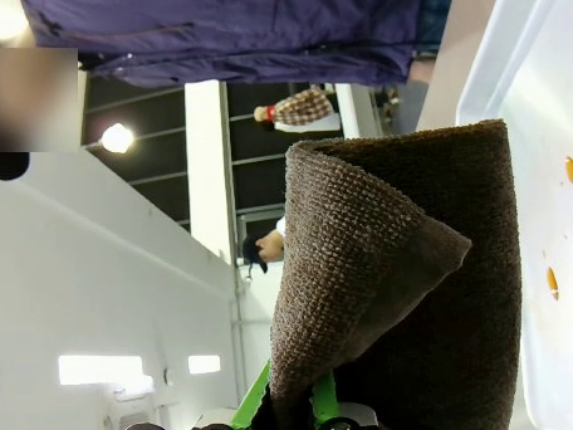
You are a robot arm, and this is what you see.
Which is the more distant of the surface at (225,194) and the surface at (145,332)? the surface at (225,194)
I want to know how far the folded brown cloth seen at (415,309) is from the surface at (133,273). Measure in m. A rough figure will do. 3.6 meters
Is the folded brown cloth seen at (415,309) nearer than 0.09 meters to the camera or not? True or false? false
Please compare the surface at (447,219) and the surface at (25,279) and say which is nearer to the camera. the surface at (447,219)
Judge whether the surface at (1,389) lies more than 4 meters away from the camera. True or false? false
